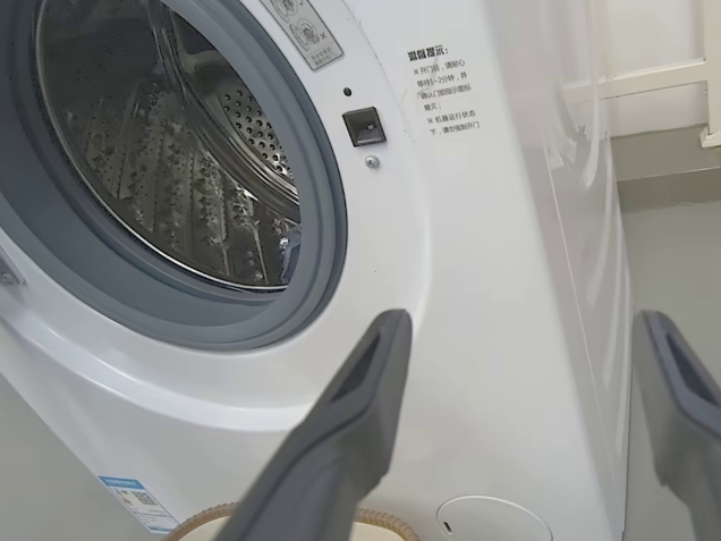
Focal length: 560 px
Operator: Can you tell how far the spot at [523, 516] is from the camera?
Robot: 47.0cm
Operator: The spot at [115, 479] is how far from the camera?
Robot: 69.8cm
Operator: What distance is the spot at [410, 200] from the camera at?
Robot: 34.4cm
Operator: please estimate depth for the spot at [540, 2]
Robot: 32.9cm
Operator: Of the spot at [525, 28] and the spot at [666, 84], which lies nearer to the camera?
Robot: the spot at [525, 28]
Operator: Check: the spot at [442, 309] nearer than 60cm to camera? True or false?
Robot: true
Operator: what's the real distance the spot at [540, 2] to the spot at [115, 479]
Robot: 65.7cm
